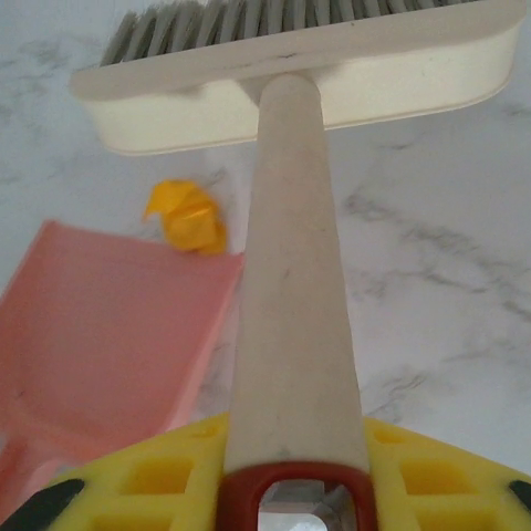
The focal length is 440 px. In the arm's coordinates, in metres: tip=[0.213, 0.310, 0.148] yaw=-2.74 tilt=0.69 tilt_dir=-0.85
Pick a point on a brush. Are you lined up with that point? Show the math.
Brush: pixel (303, 68)
Spot straight below the gripper: (299, 437)
Gap right in the image: about -0.004 m
Gap up in the image: about 0.107 m
Image right, in the arm's axes = (cos(yaw), sin(yaw)) = (cos(-2.74), sin(-2.74)) = (-0.920, -0.391)
Image up, in the arm's axes = (-sin(yaw), cos(yaw)) = (0.391, -0.920)
Move = gap right * image right + gap up * image up = -0.004 * (-0.920, -0.391) + 0.107 * (0.391, -0.920) = (0.046, -0.097) m
New position = tip + move = (0.213, 0.310) + (0.046, -0.097) = (0.259, 0.213) m
Distance to move = sqrt(0.046^2 + (-0.097)^2) = 0.107 m
Lined up (within 0.02 m)? 0.107 >= 0.02, so no
